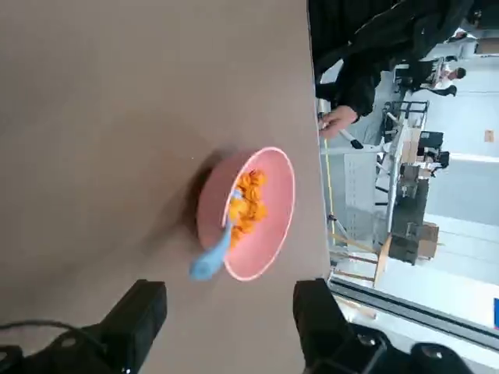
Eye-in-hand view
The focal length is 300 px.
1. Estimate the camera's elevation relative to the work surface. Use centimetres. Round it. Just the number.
19
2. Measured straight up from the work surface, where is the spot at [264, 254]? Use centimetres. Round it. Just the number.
5
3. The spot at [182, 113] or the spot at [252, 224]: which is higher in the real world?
spot at [252, 224]
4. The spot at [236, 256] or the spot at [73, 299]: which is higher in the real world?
spot at [236, 256]
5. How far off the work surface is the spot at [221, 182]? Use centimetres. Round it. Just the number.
4
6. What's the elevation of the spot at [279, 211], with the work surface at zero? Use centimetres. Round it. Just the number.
5
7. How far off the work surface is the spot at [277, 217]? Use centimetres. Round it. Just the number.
5
